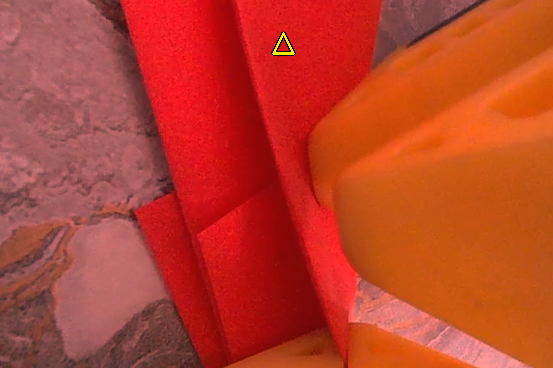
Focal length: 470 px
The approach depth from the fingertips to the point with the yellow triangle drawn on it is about 0.7 inches.
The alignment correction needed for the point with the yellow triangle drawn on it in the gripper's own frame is 0.4 inches to the left and 2.2 inches up.
